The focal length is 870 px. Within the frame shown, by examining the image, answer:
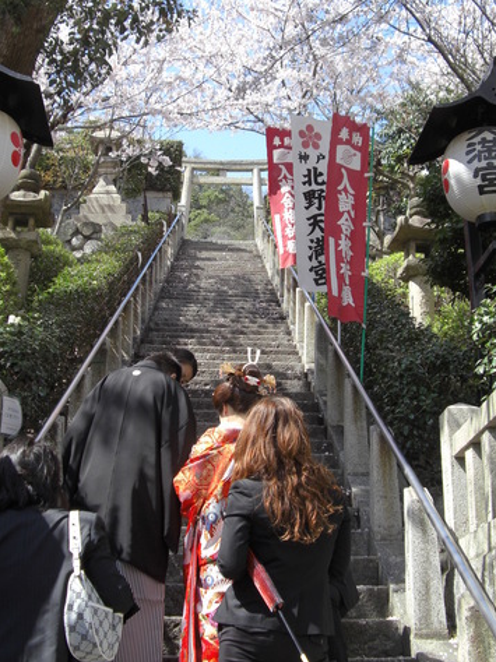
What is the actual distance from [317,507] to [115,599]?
79 cm

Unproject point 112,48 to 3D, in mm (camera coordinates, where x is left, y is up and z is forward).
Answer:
(1594, 3328, 10144)

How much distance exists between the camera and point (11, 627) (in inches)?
112

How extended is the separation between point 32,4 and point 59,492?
6.81 metres

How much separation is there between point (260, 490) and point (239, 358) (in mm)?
6524

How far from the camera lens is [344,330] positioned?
352 inches

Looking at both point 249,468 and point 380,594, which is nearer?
point 249,468

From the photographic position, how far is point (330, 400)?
7642mm

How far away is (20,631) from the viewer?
2830 mm

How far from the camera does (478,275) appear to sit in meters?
6.71

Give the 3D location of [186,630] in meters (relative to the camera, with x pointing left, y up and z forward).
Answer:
(0.25, -1.20, 3.54)

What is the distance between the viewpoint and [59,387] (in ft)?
24.4

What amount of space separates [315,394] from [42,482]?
5.66 m

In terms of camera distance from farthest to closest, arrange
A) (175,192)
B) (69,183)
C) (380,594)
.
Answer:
(175,192) → (69,183) → (380,594)

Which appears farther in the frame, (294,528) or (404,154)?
(404,154)

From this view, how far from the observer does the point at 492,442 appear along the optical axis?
15.0ft

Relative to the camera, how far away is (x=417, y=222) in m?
11.3

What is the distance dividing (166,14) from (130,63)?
9461mm

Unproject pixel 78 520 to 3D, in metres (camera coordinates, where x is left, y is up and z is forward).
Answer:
(0.57, -0.64, 2.97)

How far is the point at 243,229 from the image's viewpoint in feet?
110

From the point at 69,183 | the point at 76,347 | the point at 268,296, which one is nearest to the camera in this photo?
the point at 76,347

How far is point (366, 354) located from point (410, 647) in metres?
3.89

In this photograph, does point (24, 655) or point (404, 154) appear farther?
point (404, 154)
